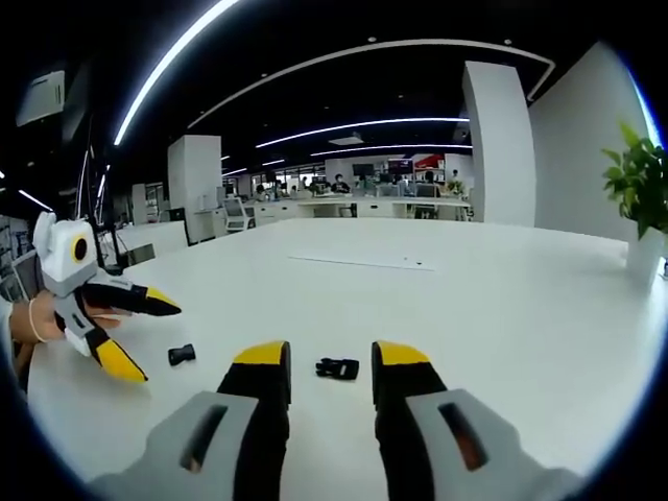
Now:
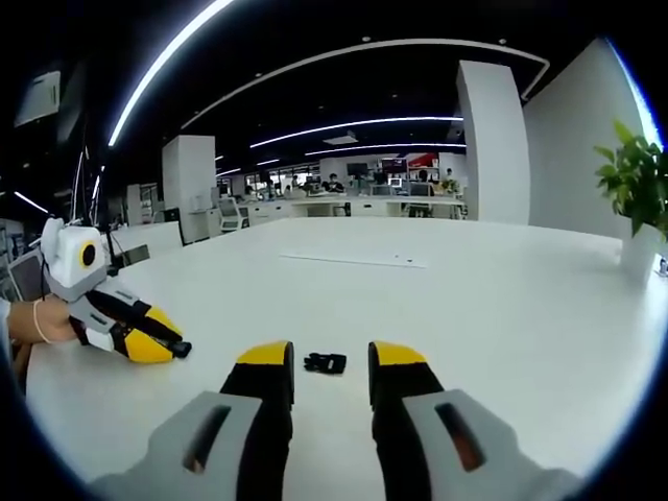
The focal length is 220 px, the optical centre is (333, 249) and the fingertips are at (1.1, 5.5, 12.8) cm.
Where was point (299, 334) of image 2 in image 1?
[301, 337]
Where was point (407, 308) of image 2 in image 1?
[416, 311]
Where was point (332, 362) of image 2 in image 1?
[345, 368]
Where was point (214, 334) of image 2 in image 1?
[219, 337]
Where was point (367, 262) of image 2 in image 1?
[375, 264]
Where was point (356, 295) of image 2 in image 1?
[364, 298]
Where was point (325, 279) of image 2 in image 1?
[332, 281]
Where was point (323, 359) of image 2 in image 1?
[334, 365]
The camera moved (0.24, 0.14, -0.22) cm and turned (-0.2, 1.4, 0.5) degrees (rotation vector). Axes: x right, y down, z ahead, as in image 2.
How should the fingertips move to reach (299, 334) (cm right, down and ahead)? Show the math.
Match in image 1: (301, 337)
Lens distortion: small
Corrected for the turn = (301, 337) rotated by (0.2, -1.4, -0.5) degrees = (296, 337)
Parallax in x = 296 - 299 = -3 px, too small to triangulate
Estimated depth ≈ 19.5 cm
Right of the camera ≈ -3.2 cm
Down from the camera ≈ 8.0 cm
Offset = (right, down, depth) - fingertips = (-3.2, 8.0, 19.5) - (1.1, 5.5, 12.8) = (-4.3, 2.5, 6.7) cm
Is that point where the fingertips would close? no
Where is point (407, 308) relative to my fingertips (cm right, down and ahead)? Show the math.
Match in image 1: (416, 311)
Lens distortion: small
Corrected for the turn = (416, 311) rotated by (0.2, -1.4, -0.5) degrees = (410, 309)
Parallax in x = 410 - 407 = 3 px, too small to triangulate
Estimated depth ≈ 22.6 cm
Right of the camera ≈ 8.1 cm
Down from the camera ≈ 6.4 cm
Offset = (right, down, depth) - fingertips = (8.1, 6.4, 22.6) - (1.1, 5.5, 12.8) = (7.0, 0.9, 9.8) cm
Is that point where the fingertips would close? no
